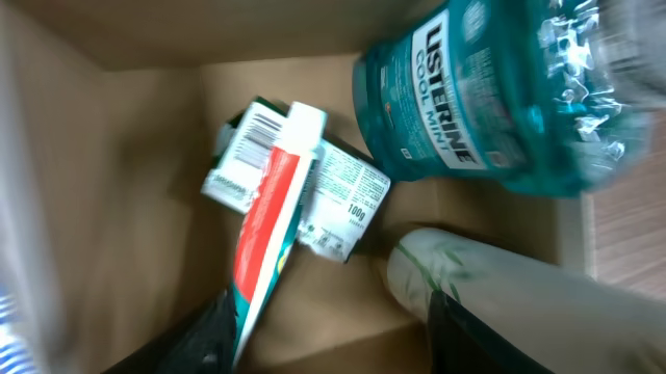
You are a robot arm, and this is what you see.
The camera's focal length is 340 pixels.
### From the wrist camera, does the bottle seen at 510,95 show up left or right of the gripper?
I'm going with right.

### In the direction the fingers point, how far is the bottle seen at 510,95 ahead of the jaws? No need to be exact.
Roughly 25mm.

